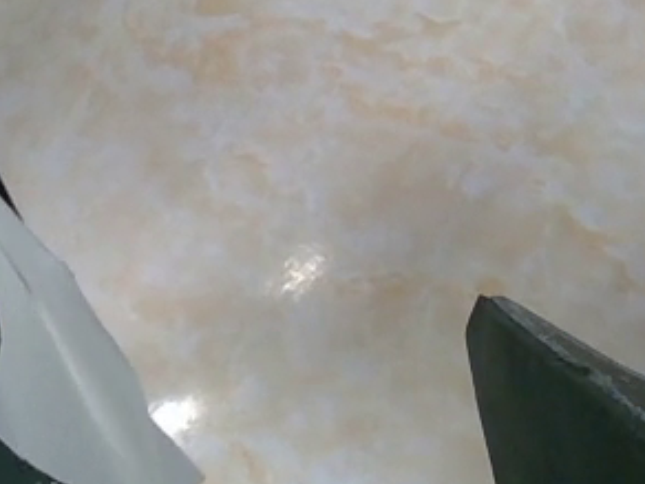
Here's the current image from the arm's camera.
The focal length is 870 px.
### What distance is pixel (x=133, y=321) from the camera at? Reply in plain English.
Around 0.484 m.

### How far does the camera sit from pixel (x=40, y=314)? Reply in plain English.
0.180 m, roughly.

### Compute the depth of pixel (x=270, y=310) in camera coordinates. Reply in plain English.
Depth: 0.460 m.

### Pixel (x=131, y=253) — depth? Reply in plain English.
About 0.501 m.

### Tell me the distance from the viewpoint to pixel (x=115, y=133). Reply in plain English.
Depth: 0.535 m.

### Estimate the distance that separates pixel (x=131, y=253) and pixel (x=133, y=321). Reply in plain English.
Straight line: 0.042 m.

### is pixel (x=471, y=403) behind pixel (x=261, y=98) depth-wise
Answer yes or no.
no

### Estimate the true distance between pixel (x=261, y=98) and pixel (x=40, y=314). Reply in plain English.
roughly 0.343 m

